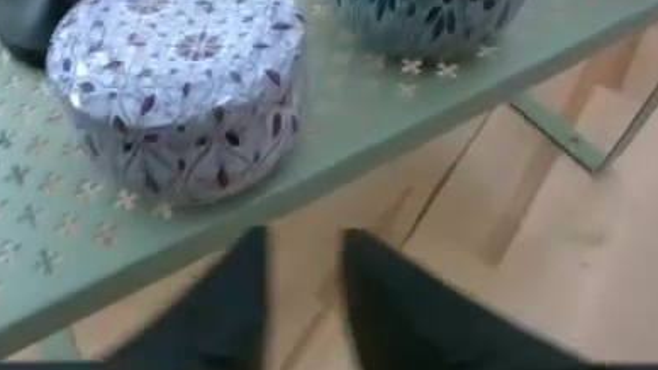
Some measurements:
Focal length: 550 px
Operator: What's the camera's distance to the surface at [402, 323]? Roughly is fine.
Robot: 7 cm
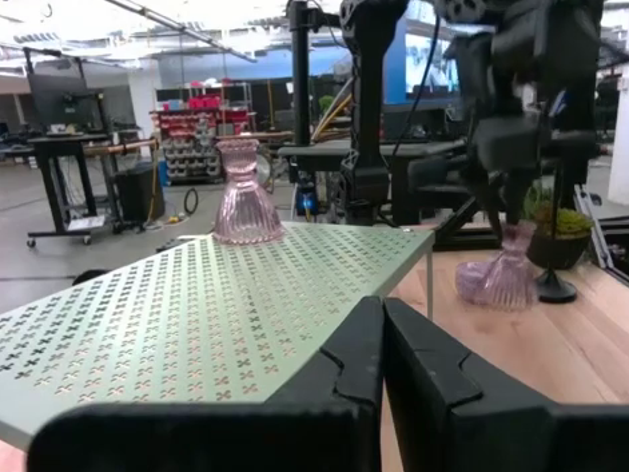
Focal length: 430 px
Operator: What's the camera's distance to the surface at [259, 94]? Roughly is fine.
Robot: 380 cm
